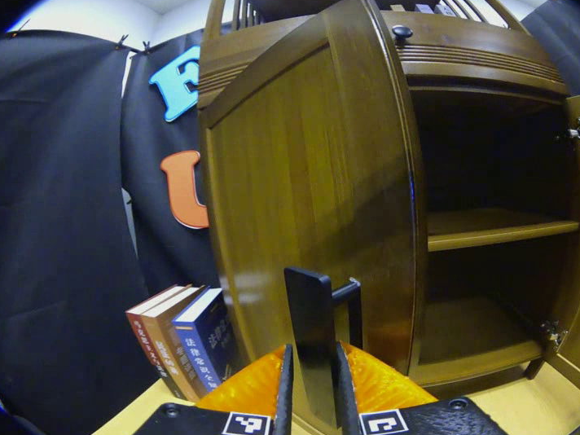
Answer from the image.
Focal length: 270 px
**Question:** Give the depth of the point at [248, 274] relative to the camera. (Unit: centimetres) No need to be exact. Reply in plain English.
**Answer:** The z-distance from the camera to the point at [248, 274] is 28 centimetres.

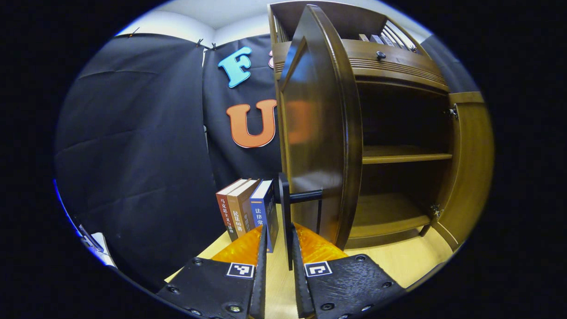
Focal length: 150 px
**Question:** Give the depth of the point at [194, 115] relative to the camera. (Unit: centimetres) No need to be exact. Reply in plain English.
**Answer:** The z-distance from the camera to the point at [194, 115] is 67 centimetres.

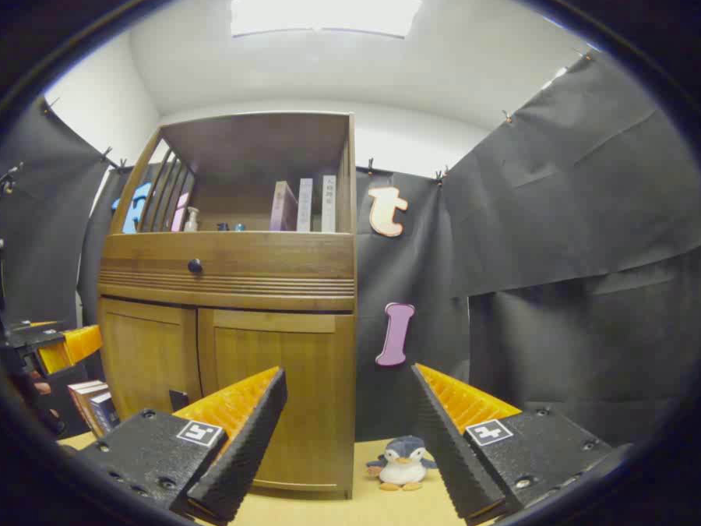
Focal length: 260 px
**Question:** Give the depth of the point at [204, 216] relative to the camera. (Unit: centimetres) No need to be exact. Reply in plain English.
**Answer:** The z-distance from the camera to the point at [204, 216] is 80 centimetres.

